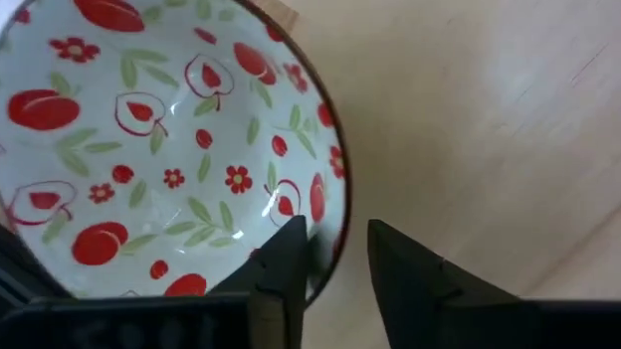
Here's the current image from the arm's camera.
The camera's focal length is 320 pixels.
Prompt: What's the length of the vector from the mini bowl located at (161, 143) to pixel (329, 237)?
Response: approximately 8.3cm

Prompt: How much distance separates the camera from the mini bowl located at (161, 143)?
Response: approximately 13.2cm

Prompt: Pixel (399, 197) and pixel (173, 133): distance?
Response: approximately 9.9cm

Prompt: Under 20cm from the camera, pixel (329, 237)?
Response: yep

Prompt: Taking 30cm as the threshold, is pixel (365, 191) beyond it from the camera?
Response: nope

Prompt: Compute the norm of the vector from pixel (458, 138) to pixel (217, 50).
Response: approximately 9.7cm

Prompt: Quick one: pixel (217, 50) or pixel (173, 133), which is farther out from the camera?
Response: pixel (173, 133)

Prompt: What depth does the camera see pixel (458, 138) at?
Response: approximately 12.8cm

